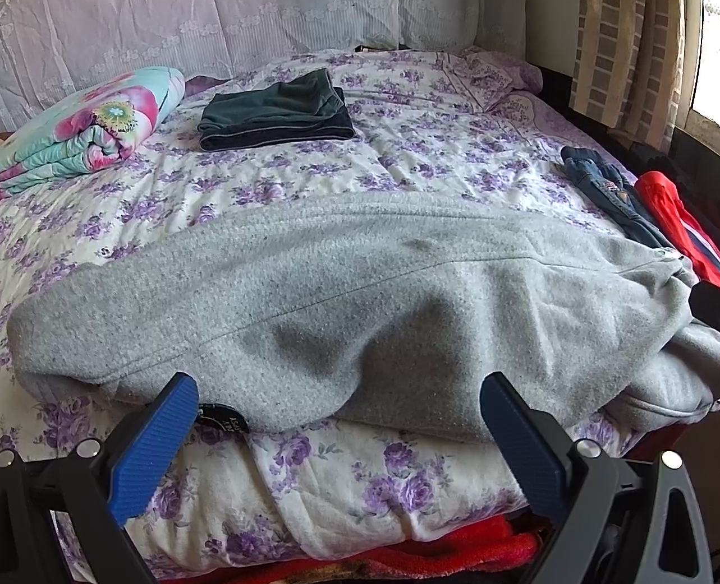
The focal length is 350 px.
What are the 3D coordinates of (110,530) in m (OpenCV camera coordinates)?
(-0.044, 0.044, 0.038)

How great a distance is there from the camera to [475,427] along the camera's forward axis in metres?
0.173

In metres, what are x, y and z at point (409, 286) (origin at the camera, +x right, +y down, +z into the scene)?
(0.024, -0.003, 0.169)

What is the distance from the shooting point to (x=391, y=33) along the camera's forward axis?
71.1 cm

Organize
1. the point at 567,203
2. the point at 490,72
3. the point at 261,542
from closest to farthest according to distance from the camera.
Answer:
the point at 261,542
the point at 567,203
the point at 490,72

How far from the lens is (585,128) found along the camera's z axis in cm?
66.3

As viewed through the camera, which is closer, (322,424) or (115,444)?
(115,444)

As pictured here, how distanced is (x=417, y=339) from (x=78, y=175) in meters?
0.633

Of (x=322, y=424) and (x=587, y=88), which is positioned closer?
(x=322, y=424)

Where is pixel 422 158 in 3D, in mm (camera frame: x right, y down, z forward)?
(97, -203, 491)

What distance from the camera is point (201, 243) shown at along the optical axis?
0.436ft

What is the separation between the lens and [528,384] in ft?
0.591

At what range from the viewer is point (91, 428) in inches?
6.32

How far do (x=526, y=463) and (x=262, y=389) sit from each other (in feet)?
0.379

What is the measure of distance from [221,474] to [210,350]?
8.7cm

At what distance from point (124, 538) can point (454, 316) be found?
0.523 ft

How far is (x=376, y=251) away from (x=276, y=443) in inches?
4.89

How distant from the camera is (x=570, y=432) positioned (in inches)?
7.58

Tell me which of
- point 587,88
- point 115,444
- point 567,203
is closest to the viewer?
point 115,444

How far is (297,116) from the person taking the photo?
0.516 meters

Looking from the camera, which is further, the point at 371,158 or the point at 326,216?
the point at 371,158

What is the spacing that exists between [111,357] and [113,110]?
56.0cm

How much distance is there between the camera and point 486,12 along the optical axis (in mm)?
716
